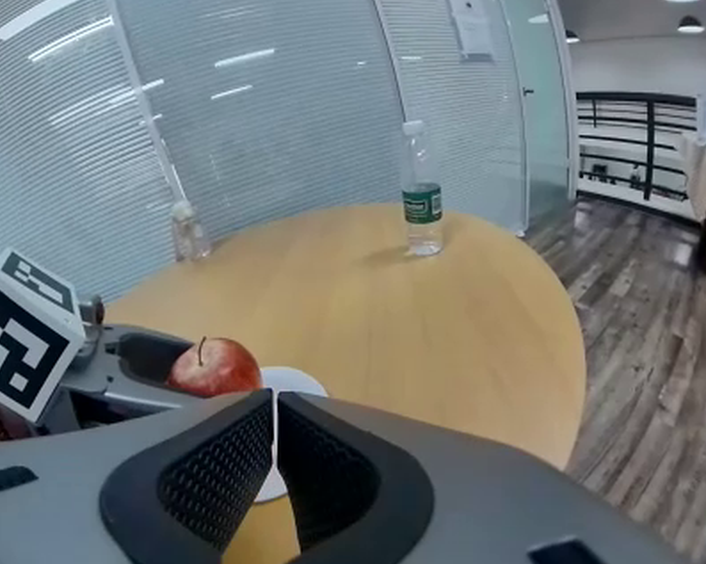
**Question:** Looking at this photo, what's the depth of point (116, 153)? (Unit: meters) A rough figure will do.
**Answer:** 0.64

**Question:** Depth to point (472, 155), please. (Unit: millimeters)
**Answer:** 1512

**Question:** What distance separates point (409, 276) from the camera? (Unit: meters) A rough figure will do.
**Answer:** 0.45

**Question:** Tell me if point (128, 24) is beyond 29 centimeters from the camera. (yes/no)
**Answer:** Yes

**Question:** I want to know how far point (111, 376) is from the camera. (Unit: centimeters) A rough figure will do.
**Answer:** 12

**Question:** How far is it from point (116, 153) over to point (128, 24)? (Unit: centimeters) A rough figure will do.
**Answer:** 51

